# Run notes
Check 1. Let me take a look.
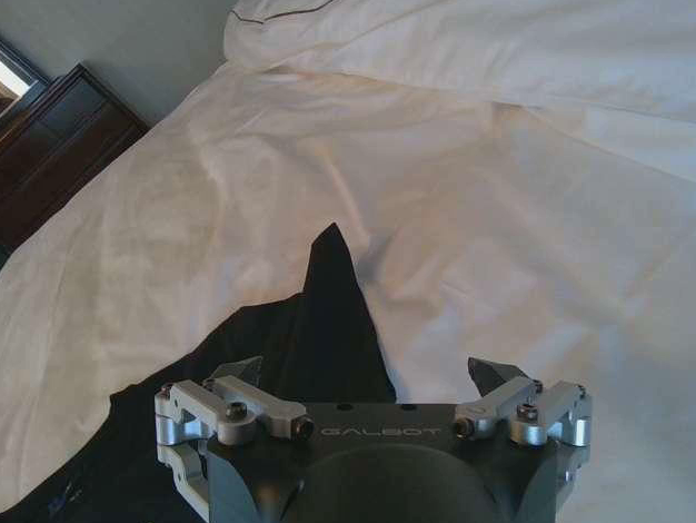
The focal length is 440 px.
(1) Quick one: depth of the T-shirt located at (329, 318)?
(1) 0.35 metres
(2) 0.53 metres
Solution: (1)
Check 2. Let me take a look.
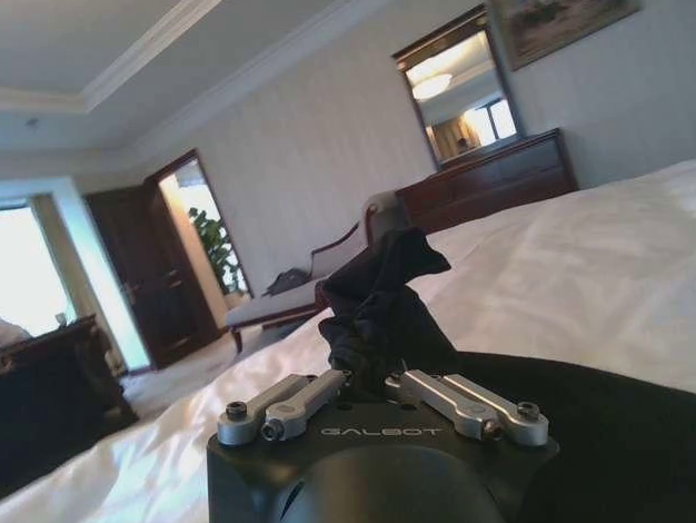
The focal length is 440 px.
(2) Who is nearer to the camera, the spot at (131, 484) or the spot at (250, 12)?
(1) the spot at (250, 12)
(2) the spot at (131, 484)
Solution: (2)
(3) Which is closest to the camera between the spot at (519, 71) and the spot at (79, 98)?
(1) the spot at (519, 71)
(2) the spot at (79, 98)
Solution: (1)
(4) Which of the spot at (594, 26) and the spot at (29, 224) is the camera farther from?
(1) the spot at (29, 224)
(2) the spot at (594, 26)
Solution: (1)
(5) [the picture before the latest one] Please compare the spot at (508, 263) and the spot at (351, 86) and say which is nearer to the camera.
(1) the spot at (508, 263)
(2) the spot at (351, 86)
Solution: (1)
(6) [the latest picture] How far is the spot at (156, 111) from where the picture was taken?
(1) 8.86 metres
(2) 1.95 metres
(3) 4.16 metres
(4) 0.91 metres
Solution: (3)
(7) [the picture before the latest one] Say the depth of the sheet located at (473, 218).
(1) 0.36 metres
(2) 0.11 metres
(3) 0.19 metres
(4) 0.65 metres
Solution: (1)
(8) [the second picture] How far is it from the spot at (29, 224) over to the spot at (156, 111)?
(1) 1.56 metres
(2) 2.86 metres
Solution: (1)
